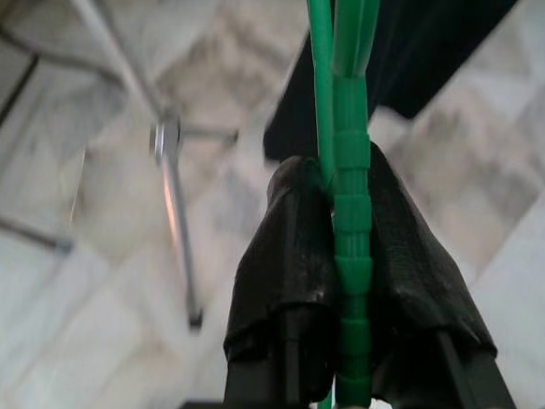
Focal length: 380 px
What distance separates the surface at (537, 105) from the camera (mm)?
916 millimeters
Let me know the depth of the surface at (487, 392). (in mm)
64 millimeters
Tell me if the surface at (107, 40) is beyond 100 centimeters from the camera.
No
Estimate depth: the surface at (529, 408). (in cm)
63.5 centimeters
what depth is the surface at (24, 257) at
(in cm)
83.1 centimeters
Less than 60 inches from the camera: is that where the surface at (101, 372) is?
Yes
